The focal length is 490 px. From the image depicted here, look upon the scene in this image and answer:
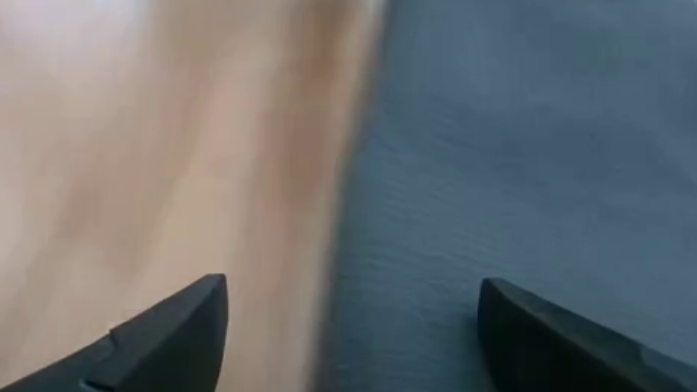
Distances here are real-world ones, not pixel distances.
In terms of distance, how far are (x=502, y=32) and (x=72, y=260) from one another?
7.02 inches

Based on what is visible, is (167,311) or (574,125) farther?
(574,125)

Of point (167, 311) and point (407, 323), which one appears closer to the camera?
point (167, 311)

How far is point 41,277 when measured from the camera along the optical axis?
128mm

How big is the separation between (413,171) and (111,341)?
0.107 meters

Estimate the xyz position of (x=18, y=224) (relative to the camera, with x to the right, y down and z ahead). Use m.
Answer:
(-0.098, 0.008, 0.137)

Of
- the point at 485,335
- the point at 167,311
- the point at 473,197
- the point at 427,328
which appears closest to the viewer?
the point at 167,311

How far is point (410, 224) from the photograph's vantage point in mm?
143

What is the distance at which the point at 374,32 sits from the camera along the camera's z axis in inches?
8.22

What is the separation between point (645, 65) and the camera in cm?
20.2

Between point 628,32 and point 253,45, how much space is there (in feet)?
0.514

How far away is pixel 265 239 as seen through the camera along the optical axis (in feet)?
0.474

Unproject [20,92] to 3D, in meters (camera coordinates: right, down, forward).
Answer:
(-0.120, -0.038, 0.169)

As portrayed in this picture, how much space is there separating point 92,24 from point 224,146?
0.295 ft

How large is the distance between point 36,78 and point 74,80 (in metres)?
0.014

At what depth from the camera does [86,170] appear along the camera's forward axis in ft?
0.497

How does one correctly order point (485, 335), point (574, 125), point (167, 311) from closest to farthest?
point (167, 311) → point (485, 335) → point (574, 125)

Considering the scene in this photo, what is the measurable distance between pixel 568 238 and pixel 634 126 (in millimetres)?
61

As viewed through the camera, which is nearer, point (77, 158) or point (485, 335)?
point (485, 335)

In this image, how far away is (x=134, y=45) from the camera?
19.1 cm

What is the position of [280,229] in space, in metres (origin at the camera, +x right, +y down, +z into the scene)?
(-0.021, 0.010, 0.148)

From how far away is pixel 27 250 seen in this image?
0.433 ft

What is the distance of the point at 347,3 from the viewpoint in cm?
22.6
